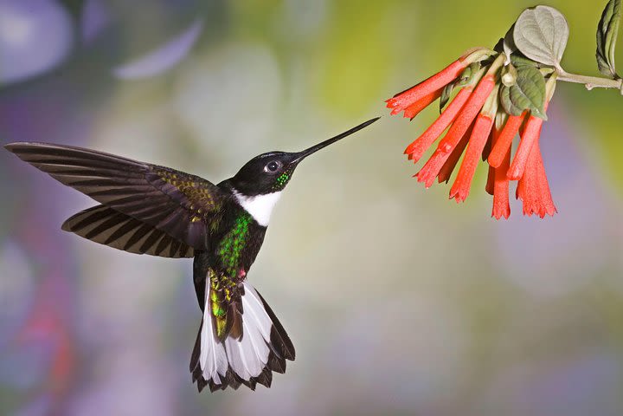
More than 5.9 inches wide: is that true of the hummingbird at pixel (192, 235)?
no
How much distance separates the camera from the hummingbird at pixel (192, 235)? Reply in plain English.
It's roughly 14.0 inches from the lens.
